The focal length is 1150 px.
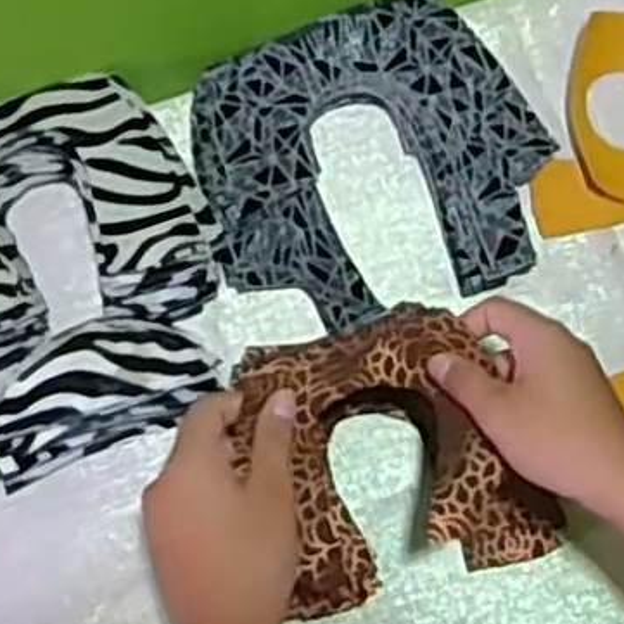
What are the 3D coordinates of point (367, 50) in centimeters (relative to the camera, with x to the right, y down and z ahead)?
(3.3, -15.5, 68.0)

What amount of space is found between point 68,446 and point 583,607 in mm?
293

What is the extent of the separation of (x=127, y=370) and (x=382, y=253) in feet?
0.556

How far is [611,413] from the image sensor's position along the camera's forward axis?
0.518 m

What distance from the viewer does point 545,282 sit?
2.207 ft

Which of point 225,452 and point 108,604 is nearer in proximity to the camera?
point 225,452

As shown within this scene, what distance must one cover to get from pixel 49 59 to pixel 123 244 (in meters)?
0.110

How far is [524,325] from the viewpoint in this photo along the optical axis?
540 millimetres

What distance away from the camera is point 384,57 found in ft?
2.231

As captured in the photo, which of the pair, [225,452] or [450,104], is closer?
[225,452]

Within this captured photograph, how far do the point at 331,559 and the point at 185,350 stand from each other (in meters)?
0.142

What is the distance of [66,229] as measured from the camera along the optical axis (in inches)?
28.00

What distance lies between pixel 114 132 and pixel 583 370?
29.6 centimetres

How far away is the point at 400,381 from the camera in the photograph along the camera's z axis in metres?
0.574

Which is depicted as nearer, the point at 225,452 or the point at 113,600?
the point at 225,452

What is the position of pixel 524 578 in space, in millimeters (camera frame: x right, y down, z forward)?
(116, 144, 616)

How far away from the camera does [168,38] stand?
657 mm

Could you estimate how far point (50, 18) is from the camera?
61.1cm

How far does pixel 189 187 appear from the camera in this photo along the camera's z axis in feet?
2.124

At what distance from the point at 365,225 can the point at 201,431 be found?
20.3 centimetres

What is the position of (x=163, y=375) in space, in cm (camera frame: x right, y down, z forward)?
(-7.6, 3.3, 60.0)
